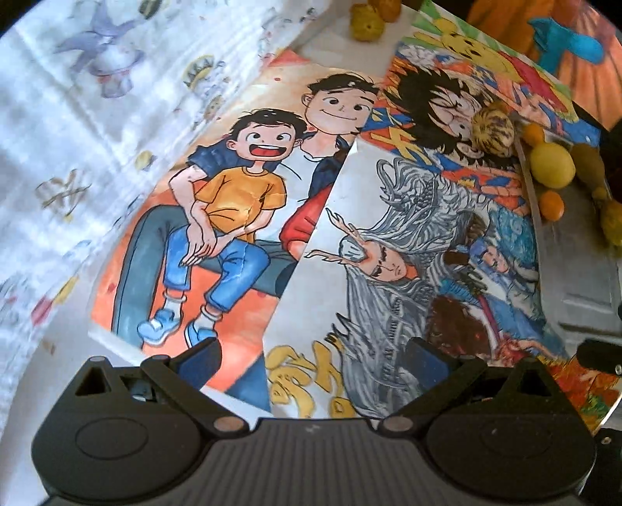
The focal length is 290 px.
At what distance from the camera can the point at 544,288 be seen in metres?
0.199

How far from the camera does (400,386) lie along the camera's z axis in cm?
17.8

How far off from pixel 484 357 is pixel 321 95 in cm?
30.9

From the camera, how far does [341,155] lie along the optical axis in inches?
10.01

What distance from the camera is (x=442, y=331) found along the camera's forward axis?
0.635ft

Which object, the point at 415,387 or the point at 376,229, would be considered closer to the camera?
the point at 415,387

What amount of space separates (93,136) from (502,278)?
1.047ft

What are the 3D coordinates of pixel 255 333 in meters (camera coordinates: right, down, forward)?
(-0.039, 0.043, 0.191)

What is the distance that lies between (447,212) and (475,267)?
0.057m

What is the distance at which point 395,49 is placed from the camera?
13.10 inches

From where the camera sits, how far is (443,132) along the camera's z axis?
27.2cm

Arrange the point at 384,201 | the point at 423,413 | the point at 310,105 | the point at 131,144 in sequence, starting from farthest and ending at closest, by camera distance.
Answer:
the point at 310,105
the point at 384,201
the point at 131,144
the point at 423,413

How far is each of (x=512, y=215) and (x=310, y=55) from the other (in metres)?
0.328

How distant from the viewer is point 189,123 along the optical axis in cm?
19.0

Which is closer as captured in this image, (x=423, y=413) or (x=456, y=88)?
(x=423, y=413)

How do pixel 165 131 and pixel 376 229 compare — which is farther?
pixel 376 229

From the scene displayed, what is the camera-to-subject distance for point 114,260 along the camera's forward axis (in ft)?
0.663

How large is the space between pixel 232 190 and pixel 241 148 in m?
0.052

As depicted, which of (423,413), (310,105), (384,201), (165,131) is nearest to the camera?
(423,413)

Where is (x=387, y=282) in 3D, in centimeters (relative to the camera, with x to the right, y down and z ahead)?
(5.6, 1.0, 21.0)

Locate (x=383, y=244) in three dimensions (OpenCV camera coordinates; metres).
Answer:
(0.056, -0.020, 0.222)

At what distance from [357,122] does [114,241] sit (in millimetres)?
262

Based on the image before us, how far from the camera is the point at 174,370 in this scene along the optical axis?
0.091 metres
